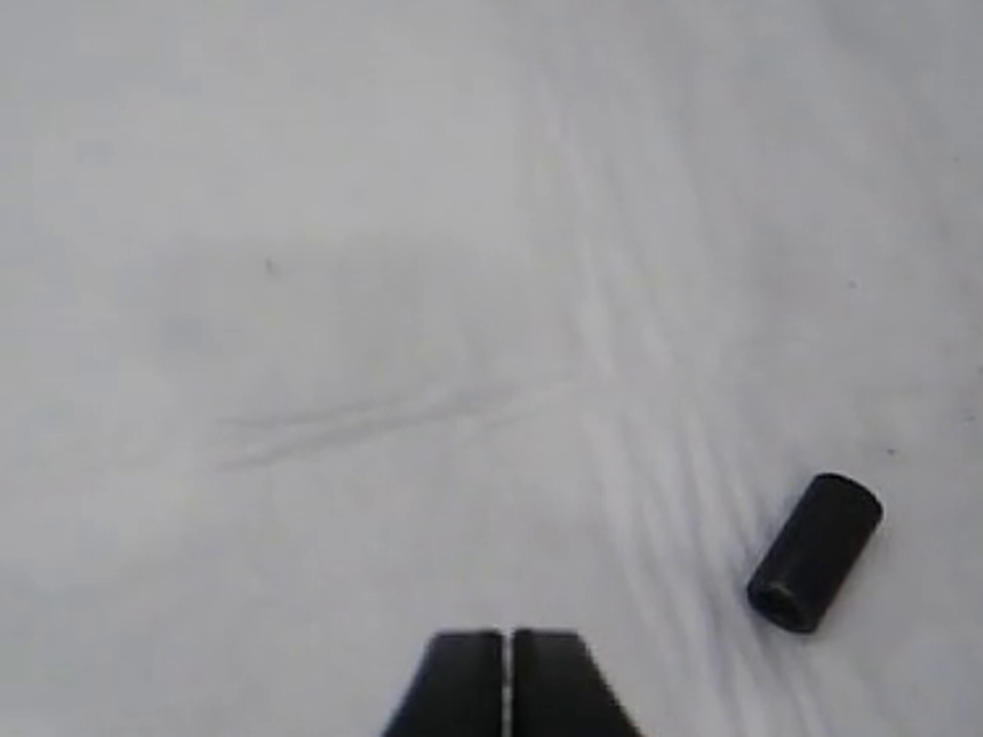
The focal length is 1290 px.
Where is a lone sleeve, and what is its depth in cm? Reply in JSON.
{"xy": [814, 555], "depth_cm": 28.5}
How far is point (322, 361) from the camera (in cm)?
30.4
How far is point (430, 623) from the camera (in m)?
0.282
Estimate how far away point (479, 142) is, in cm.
33.5
